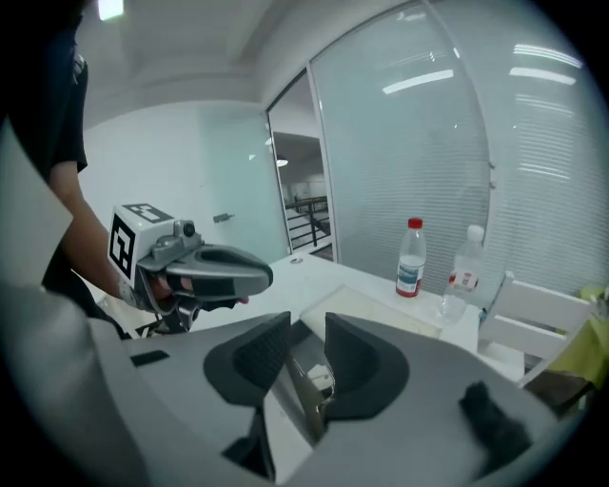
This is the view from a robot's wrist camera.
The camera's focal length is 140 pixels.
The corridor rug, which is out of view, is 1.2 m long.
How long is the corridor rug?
1.2 m

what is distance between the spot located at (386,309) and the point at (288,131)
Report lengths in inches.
Roughly 102.1 inches.

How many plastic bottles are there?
There are two plastic bottles.

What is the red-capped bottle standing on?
The red-capped bottle is on the white table.

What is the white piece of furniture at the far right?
A white chair.

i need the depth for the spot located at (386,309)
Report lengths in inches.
It's roughly 10.3 inches from the lens.

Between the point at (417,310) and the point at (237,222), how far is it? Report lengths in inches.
About 70.3 inches.

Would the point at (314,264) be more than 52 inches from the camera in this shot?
no

